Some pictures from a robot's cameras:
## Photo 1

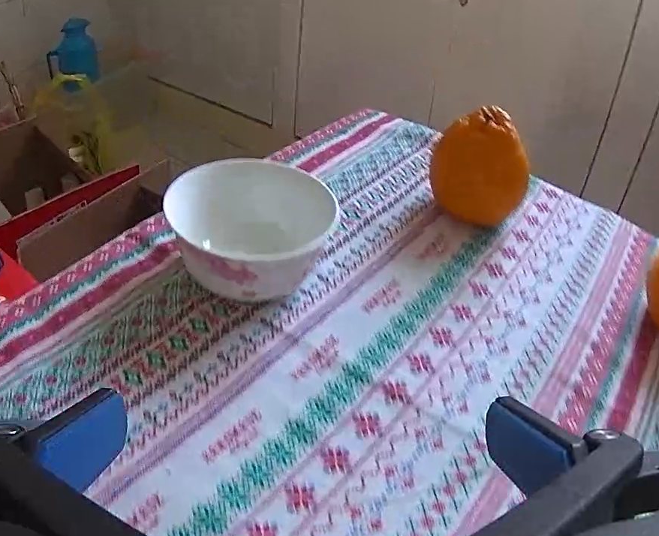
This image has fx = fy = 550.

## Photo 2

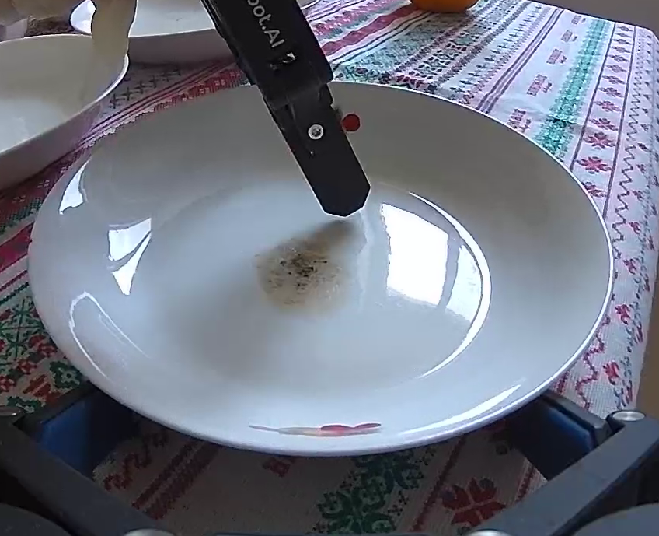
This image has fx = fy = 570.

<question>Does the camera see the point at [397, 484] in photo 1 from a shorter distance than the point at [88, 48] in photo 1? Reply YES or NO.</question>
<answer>YES</answer>
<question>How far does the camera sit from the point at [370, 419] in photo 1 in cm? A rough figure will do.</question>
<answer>Around 30 centimeters</answer>
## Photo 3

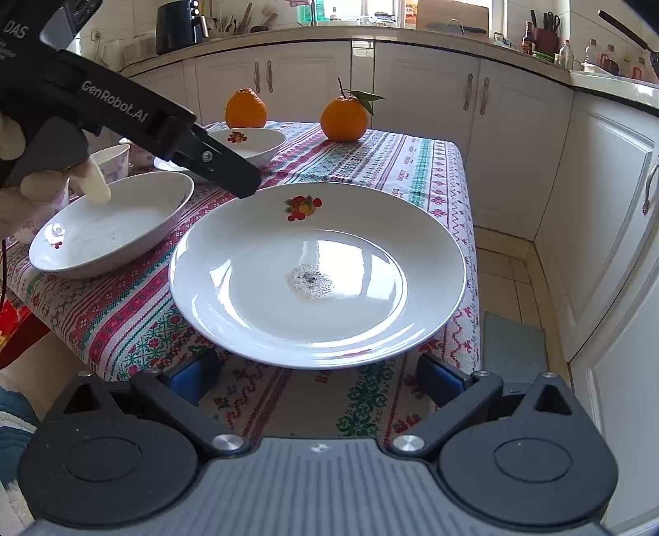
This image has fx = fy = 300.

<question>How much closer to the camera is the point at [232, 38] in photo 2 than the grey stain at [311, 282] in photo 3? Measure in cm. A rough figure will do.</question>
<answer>6 centimeters</answer>
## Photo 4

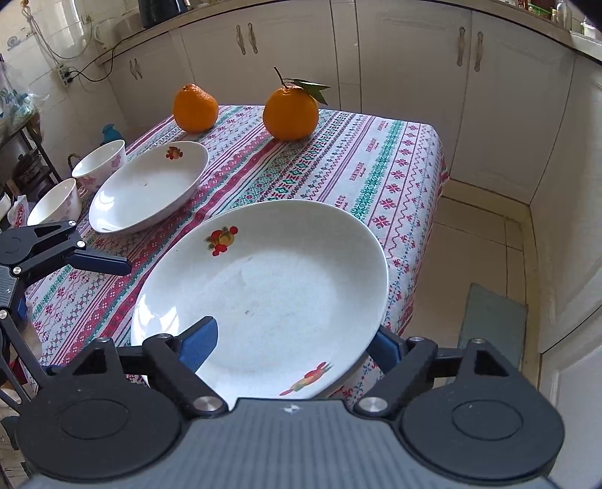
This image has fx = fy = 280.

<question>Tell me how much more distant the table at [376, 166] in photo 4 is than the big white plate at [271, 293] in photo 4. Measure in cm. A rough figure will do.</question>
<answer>Around 13 centimeters</answer>
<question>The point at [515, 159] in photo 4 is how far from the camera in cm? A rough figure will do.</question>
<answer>Around 73 centimeters</answer>
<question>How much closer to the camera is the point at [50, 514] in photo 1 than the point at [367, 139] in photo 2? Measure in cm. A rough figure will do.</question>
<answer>15 centimeters</answer>
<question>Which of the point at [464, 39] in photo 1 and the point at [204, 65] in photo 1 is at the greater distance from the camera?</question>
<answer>The point at [204, 65] in photo 1</answer>
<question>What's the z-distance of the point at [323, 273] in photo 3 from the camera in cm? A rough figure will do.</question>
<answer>Around 21 centimeters</answer>
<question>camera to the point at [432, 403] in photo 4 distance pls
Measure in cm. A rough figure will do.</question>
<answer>Around 5 centimeters</answer>
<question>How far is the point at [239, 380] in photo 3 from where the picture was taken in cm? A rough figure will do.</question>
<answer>Around 15 centimeters</answer>
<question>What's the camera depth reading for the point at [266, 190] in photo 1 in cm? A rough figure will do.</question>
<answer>Around 38 centimeters</answer>
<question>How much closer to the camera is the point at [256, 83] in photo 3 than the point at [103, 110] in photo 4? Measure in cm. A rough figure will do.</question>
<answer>31 centimeters</answer>
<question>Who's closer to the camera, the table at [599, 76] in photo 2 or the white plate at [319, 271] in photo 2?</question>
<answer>The white plate</answer>
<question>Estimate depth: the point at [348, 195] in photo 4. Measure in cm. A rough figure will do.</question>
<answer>Around 29 centimeters</answer>
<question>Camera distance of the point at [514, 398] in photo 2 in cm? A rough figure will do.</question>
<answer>Around 11 centimeters</answer>
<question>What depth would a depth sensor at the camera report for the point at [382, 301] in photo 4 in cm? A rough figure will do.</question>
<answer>Around 14 centimeters</answer>
